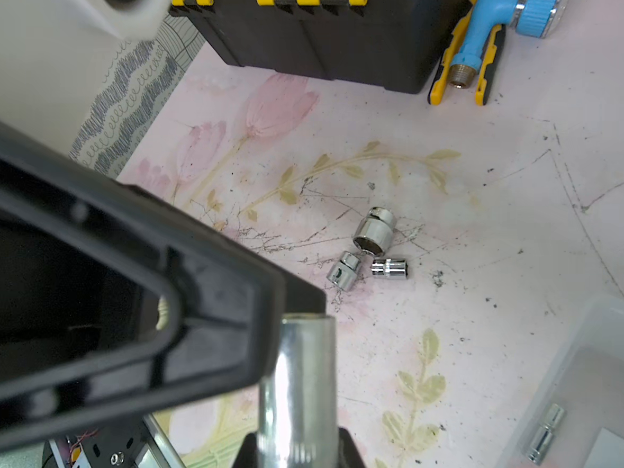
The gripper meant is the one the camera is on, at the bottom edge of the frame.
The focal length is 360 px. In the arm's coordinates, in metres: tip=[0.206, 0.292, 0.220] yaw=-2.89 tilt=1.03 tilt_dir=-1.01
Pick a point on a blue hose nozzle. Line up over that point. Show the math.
Blue hose nozzle: pixel (497, 11)
Where the gripper would land: (423, 449)
Offset right in the picture ≈ 0.124 m
Offset up in the picture ≈ 0.324 m
Picture right, in the arm's axes = (cos(yaw), sin(yaw)) = (cos(-2.89), sin(-2.89)) = (-0.969, -0.249)
Picture up, in the arm's axes = (-sin(yaw), cos(yaw)) = (0.249, -0.969)
Move = offset right × picture right + offset up × picture up = 0.124 × (-0.969, -0.249) + 0.324 × (0.249, -0.969) = (-0.039, -0.345) m
Target = tip + move = (0.206, 0.292) + (-0.039, -0.345) = (0.167, -0.053) m
Distance to move = √((-0.039)² + (-0.345)²) = 0.347 m
Lined up already (within 0.02 m)? 0.347 ≥ 0.02, so no
